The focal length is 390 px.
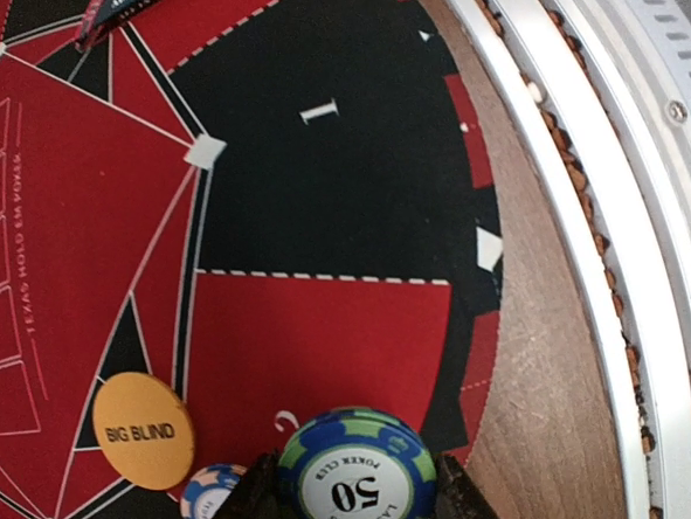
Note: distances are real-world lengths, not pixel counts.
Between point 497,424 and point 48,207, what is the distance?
20.8 centimetres

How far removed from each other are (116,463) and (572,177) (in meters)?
0.210

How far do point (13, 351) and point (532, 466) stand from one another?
23.4 centimetres

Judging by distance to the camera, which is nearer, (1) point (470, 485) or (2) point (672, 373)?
(1) point (470, 485)

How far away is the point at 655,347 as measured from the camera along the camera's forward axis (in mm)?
116

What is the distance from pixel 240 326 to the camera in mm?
131

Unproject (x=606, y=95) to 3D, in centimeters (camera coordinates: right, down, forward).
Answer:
(10.5, -6.8, 12.7)

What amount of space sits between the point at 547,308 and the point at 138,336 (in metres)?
0.150

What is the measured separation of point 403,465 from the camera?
7.9 cm

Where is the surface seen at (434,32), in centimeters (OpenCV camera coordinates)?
(3.4, -8.9, 13.4)

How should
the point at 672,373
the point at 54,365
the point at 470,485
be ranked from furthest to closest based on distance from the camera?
1. the point at 54,365
2. the point at 672,373
3. the point at 470,485

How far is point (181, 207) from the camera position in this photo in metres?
0.137

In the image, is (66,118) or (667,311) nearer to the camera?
(667,311)

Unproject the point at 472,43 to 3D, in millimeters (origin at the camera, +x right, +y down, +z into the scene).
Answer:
(50, -86, 135)

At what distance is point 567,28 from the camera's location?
13.1 cm

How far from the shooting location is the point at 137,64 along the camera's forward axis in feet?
0.483

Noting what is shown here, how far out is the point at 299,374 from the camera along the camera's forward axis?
12.7cm

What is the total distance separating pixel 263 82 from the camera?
0.456ft

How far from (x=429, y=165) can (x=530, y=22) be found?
8.2cm

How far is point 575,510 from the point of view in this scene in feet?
0.373

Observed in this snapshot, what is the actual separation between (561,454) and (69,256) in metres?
0.213

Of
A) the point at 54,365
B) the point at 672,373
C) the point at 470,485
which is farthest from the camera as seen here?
the point at 54,365
